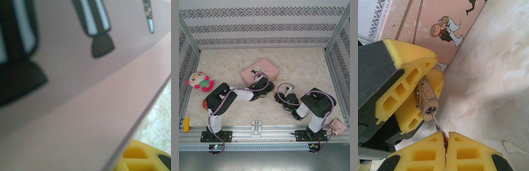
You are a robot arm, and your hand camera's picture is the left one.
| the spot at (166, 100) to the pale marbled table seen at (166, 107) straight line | 1.7 cm |
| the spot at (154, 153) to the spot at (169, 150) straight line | 37.0 cm |
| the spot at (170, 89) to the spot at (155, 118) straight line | 13.4 cm |
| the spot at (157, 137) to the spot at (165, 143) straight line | 6.6 cm |
